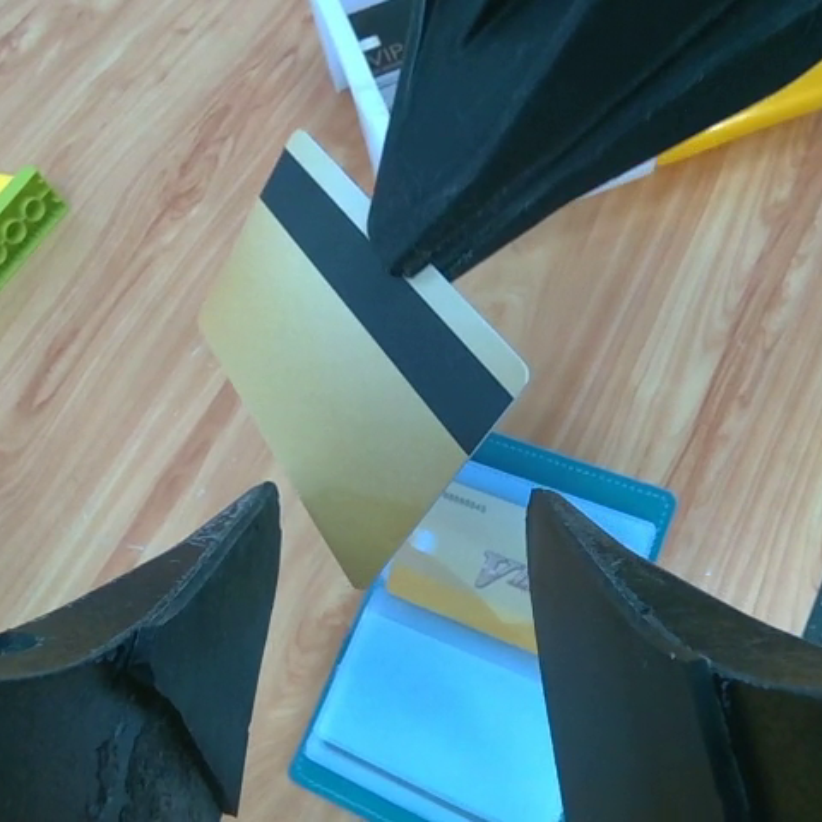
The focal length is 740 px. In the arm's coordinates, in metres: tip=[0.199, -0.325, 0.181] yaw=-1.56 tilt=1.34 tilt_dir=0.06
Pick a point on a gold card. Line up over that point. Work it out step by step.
Gold card: pixel (379, 377)
Spot straight below the gripper: (403, 504)
Gap right in the picture ≈ -0.001 m
Gap up in the picture ≈ 0.018 m
Picture right, in the arm's axes = (cos(yaw), sin(yaw)) = (cos(-1.56), sin(-1.56)) = (0.011, -1.000)
Picture up, in the arm's axes = (-sin(yaw), cos(yaw)) = (1.000, 0.011)
Move = gap right × picture right + gap up × picture up = -0.001 × (0.011, -1.000) + 0.018 × (1.000, 0.011) = (0.018, 0.001) m
Target = tip + move = (0.199, -0.325) + (0.018, 0.001) = (0.217, -0.324) m
Length of the move = √(0.018² + 0.001²) = 0.018 m
Lined up before the move (within 0.02 m)? 0.018 < 0.02, so yes
